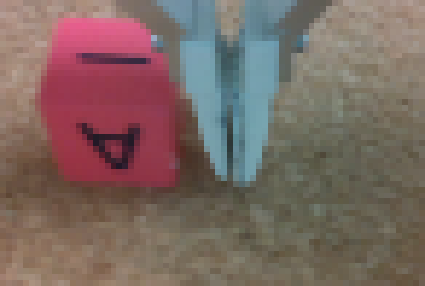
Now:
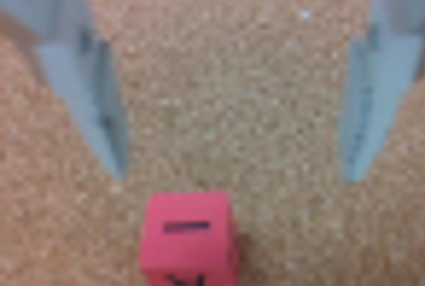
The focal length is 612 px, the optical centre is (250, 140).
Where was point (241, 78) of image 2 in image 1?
out of view
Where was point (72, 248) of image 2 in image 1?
out of view
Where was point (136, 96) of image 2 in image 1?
out of view
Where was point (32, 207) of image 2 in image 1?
out of view
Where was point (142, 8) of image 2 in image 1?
out of view
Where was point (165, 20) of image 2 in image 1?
out of view
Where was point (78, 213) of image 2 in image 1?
out of view
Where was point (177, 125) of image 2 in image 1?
out of view
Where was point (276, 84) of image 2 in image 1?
out of view
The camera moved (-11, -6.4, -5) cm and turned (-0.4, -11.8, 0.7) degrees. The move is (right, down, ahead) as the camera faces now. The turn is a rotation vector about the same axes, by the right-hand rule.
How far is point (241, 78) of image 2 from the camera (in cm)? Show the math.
Same point in image 1: out of view, so can't triangulate
Depth ≈ 34.2 cm
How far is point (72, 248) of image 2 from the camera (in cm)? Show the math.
Same point in image 1: out of view, so can't triangulate
Depth ≈ 28.6 cm
